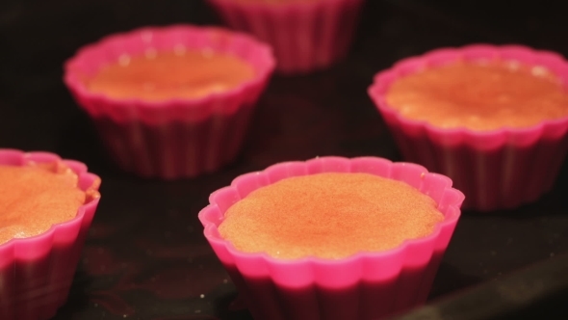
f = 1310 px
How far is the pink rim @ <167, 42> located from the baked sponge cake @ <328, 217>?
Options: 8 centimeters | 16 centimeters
16 centimeters
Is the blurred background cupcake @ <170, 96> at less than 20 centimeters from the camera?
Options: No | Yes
No
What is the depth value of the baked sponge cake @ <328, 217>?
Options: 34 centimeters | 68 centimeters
34 centimeters
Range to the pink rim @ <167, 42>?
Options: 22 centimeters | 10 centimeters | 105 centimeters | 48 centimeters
48 centimeters
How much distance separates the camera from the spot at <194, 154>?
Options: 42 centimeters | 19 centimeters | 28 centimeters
42 centimeters
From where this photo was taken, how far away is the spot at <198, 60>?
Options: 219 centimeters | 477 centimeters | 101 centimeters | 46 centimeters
46 centimeters
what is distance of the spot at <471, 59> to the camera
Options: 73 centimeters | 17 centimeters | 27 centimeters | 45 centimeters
45 centimeters
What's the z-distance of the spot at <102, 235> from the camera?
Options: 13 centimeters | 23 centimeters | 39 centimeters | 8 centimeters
39 centimeters
